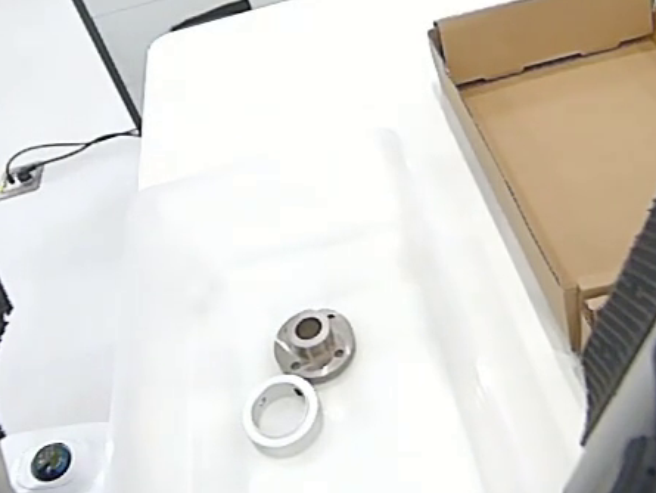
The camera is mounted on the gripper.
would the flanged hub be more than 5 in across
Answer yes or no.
no
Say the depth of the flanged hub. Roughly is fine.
19 in
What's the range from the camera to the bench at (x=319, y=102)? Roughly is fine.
28 in
